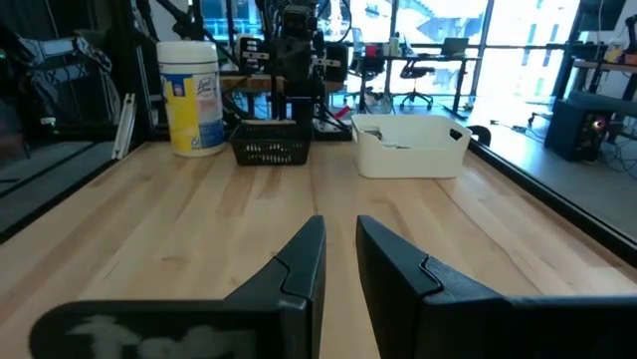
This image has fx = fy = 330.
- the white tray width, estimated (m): 0.186
